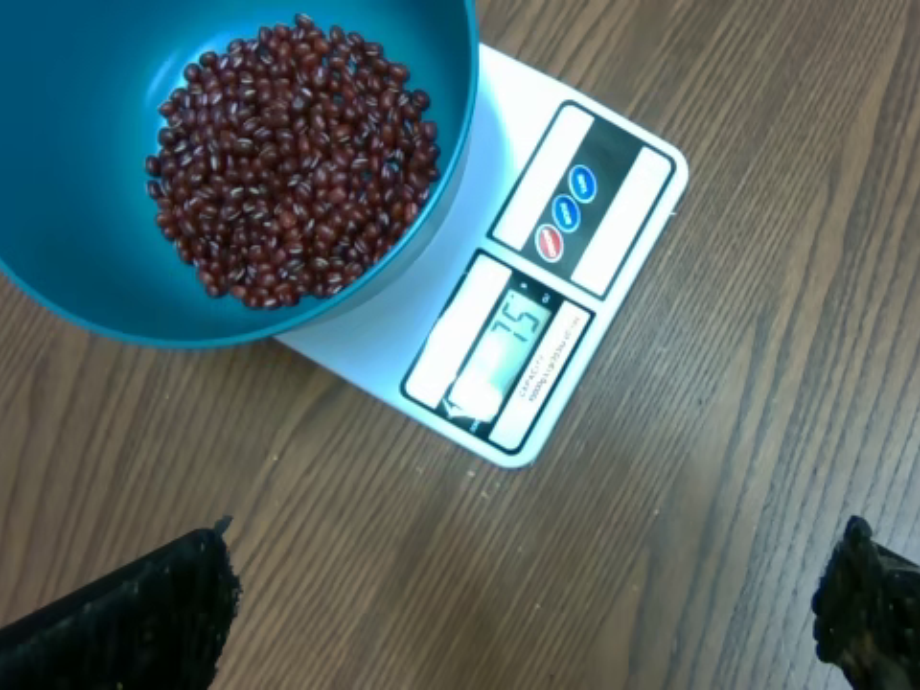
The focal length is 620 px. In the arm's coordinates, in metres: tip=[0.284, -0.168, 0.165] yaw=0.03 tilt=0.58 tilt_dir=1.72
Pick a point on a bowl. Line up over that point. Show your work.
Bowl: pixel (62, 68)
Spot straight below the gripper: (568, 473)
Error right in the picture ≈ -0.177 m
Error up in the picture ≈ 0.144 m
Picture right, in the arm's axes = (cos(yaw), sin(yaw)) = (cos(0.03), sin(0.03)) = (1.000, 0.030)
Picture up, in the arm's axes = (-sin(yaw), cos(yaw)) = (-0.030, 1.000)
Move = error right × picture right + error up × picture up = -0.177 × (1.000, 0.030) + 0.144 × (-0.030, 1.000) = (-0.181, 0.139) m
Goal = tip + move = (0.284, -0.168) + (-0.181, 0.139) = (0.103, -0.029) m
Length of the move = √((-0.181)² + 0.139²) = 0.228 m
Lined up before the move (within 0.02 m)? 0.228 ≥ 0.02, so no
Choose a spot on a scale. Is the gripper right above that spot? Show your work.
Scale: pixel (466, 344)
Spot straight below the gripper: (568, 473)
Error right in the picture ≈ -0.040 m
Error up in the picture ≈ 0.053 m
Picture right, in the arm's axes = (cos(yaw), sin(yaw)) = (cos(0.03), sin(0.03)) = (1.000, 0.030)
Picture up, in the arm's axes = (-sin(yaw), cos(yaw)) = (-0.030, 1.000)
Move = error right × picture right + error up × picture up = -0.040 × (1.000, 0.030) + 0.053 × (-0.030, 1.000) = (-0.042, 0.052) m
Goal = tip + move = (0.284, -0.168) + (-0.042, 0.052) = (0.242, -0.116) m
Length of the move = √((-0.042)² + 0.052²) = 0.067 m
Lined up (within 0.02 m)? 0.067 ≥ 0.02, so no
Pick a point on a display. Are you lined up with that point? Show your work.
Display: pixel (512, 332)
Spot straight below the gripper: (568, 473)
Error right in the picture ≈ -0.022 m
Error up in the picture ≈ 0.058 m
Picture right, in the arm's axes = (cos(yaw), sin(yaw)) = (cos(0.03), sin(0.03)) = (1.000, 0.030)
Picture up, in the arm's axes = (-sin(yaw), cos(yaw)) = (-0.030, 1.000)
Move = error right × picture right + error up × picture up = -0.022 × (1.000, 0.030) + 0.058 × (-0.030, 1.000) = (-0.024, 0.057) m
Goal = tip + move = (0.284, -0.168) + (-0.024, 0.057) = (0.260, -0.111) m
Length of the move = √((-0.024)² + 0.057²) = 0.062 m
Lined up (within 0.02 m)? 0.062 ≥ 0.02, so no
